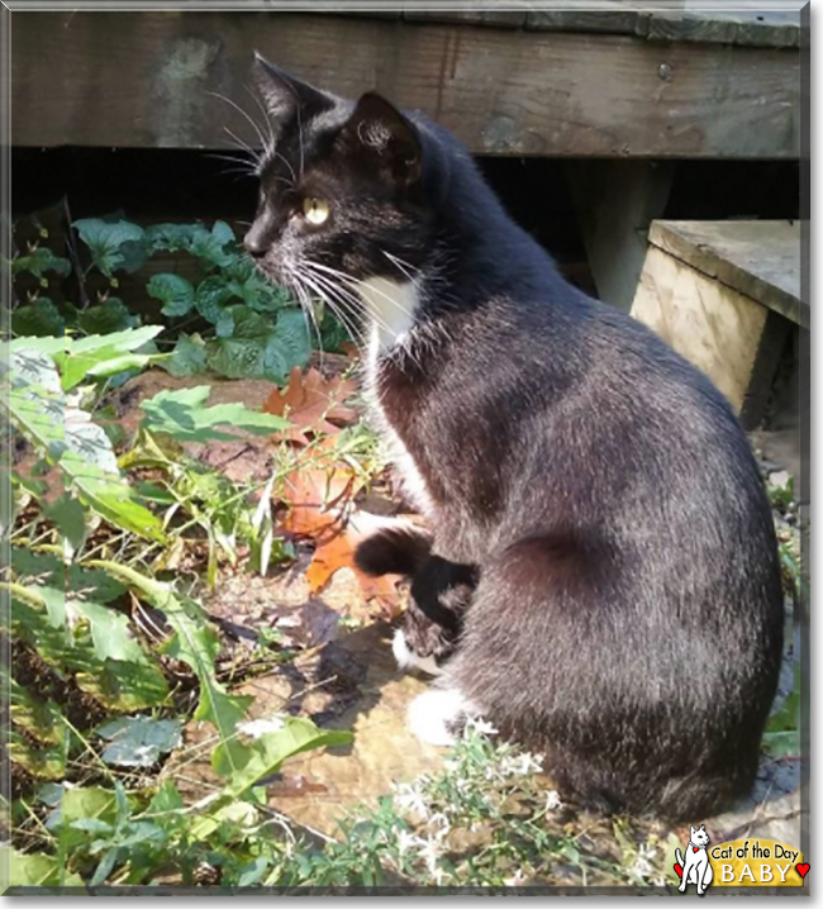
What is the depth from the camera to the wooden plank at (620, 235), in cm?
107.0
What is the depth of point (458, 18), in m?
0.84
